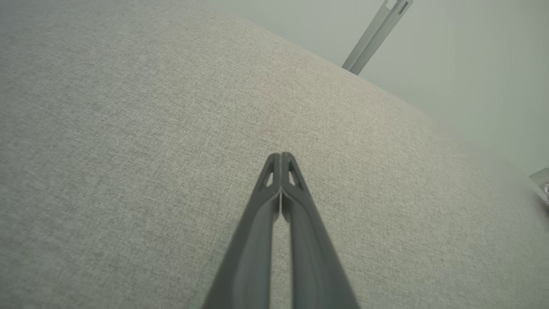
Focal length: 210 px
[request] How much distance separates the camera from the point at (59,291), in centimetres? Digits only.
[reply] 9.7
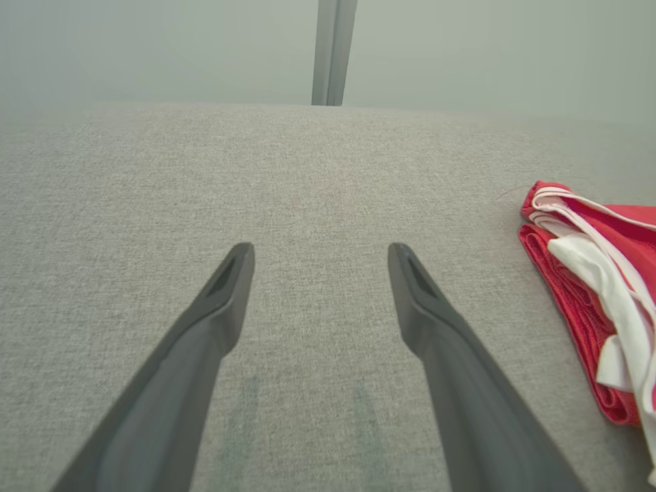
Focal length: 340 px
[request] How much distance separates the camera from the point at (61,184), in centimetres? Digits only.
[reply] 21.9
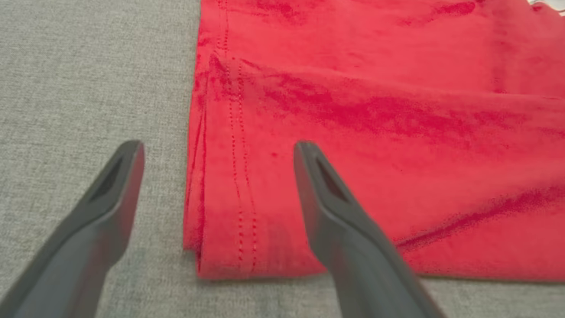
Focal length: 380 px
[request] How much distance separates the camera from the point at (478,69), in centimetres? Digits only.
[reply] 23.8
